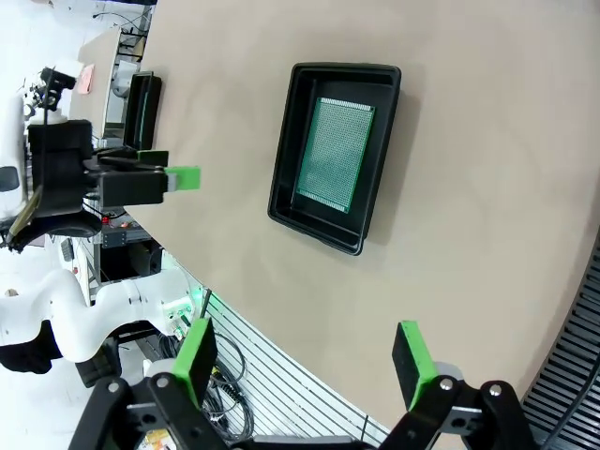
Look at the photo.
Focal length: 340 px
(1) Range to the point at (x=221, y=185)? [centimetres] Digits only.
Solution: 52.1
(2) The point at (x=331, y=28) — depth? [centimetres] Digits only.
Solution: 35.5
(3) Camera distance of the point at (x=41, y=420)? [centimetres] Digits only.
Solution: 209.1
(4) Please estimate how far the point at (x=22, y=260) lies from the point at (x=382, y=59). [centimetres] Digits only.
Solution: 327.1
(5) am i right that the point at (x=140, y=407) is further from camera than the point at (x=382, y=59)
Solution: no
